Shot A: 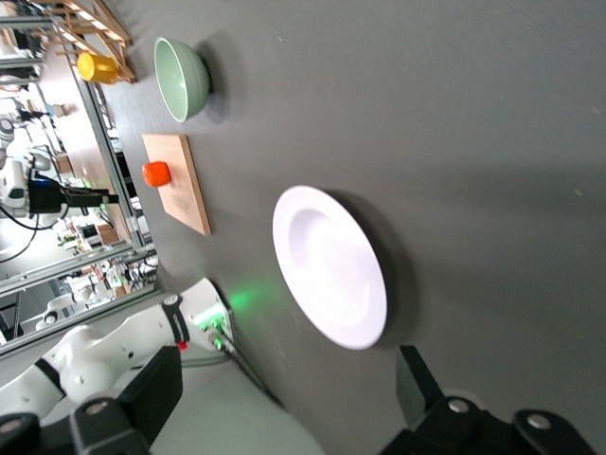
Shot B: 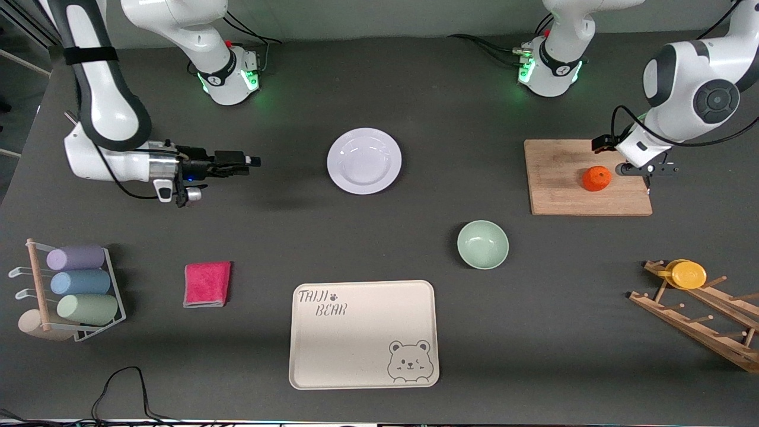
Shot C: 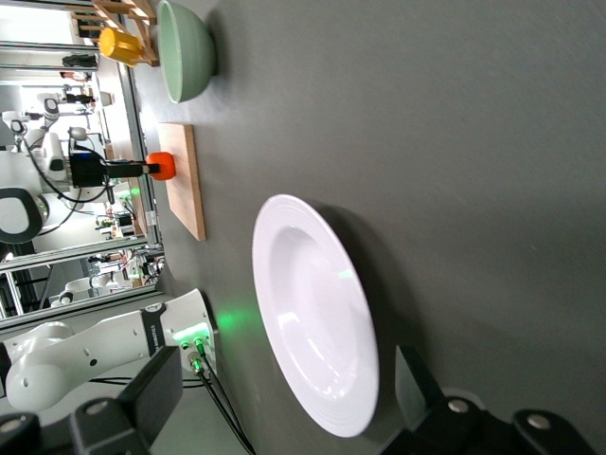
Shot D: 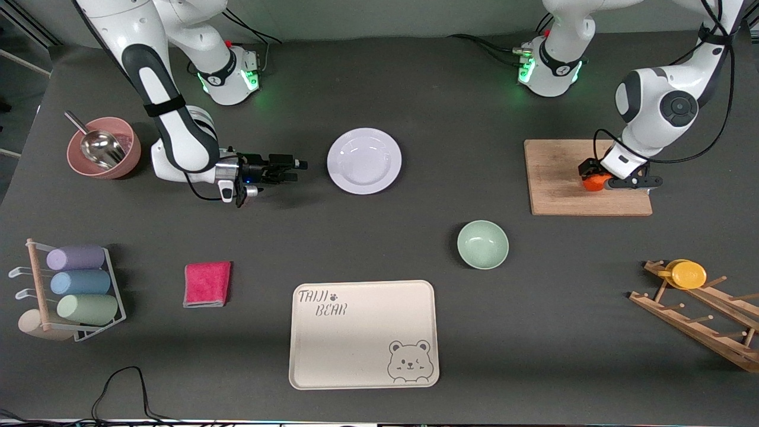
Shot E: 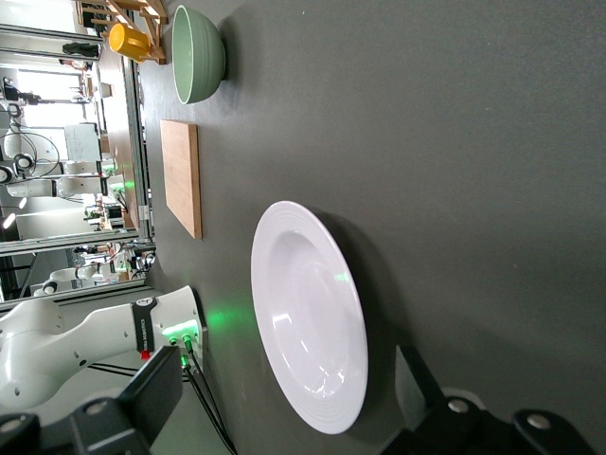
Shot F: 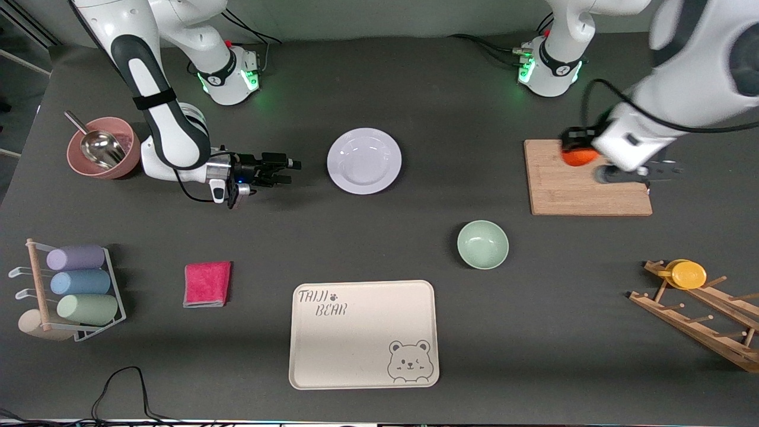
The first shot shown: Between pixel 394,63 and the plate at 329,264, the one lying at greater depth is the plate at 329,264.
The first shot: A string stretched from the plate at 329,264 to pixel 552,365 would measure 273 millimetres.
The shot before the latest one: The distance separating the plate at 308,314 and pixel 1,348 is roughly 696 millimetres.
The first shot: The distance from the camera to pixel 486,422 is 101 millimetres.
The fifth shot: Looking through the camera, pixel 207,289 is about 791 millimetres away.
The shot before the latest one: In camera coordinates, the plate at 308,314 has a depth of 386 millimetres.
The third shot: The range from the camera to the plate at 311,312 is 372 millimetres.
